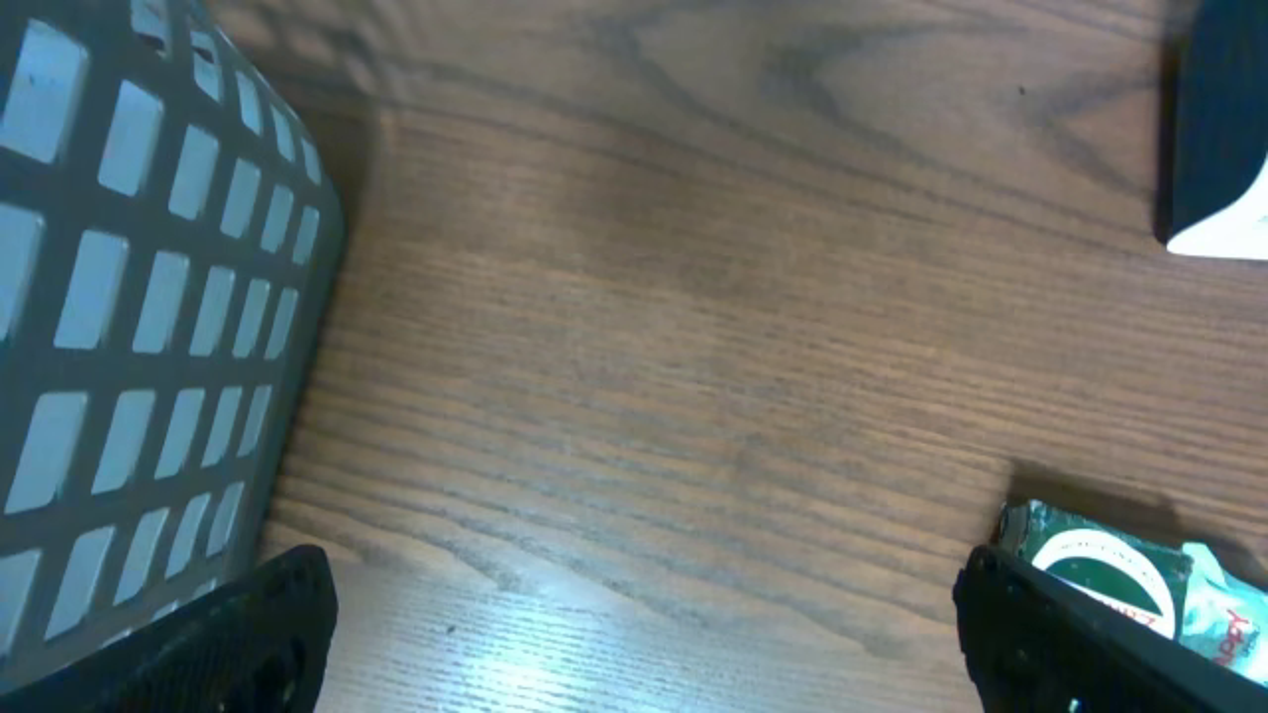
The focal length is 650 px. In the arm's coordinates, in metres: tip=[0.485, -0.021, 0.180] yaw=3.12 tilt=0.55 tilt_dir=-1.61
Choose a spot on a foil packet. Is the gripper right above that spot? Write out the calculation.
Foil packet: pixel (1163, 585)
Where the gripper would land: (631, 474)
Gap right in the image ≈ 0.205 m
Gap up in the image ≈ -0.038 m
Image right, in the arm's axes = (cos(yaw), sin(yaw)) = (cos(3.12), sin(3.12)) = (-1.000, 0.022)
Image up, in the arm's axes = (-sin(yaw), cos(yaw)) = (-0.022, -1.000)
Move = gap right × image right + gap up × image up = 0.205 × (-1.000, 0.022) + (-0.038) × (-0.022, -1.000) = (-0.204, 0.043) m
New position = tip + move = (0.485, -0.021) + (-0.204, 0.043) = (0.281, 0.022) m
Distance to move = √((-0.204)² + 0.043²) = 0.208 m
Lined up (within 0.02 m)? 0.208 ≥ 0.02, so no
